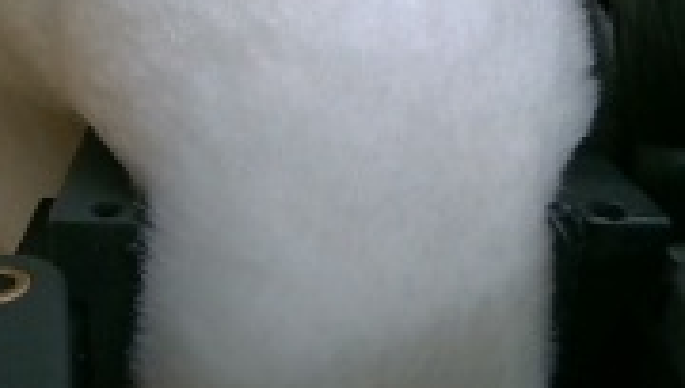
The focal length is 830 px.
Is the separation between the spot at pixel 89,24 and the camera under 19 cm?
yes

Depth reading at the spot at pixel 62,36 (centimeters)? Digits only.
7.8

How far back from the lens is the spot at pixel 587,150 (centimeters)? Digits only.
9.4

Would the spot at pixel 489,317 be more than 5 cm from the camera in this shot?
yes

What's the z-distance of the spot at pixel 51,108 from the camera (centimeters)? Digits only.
9.1

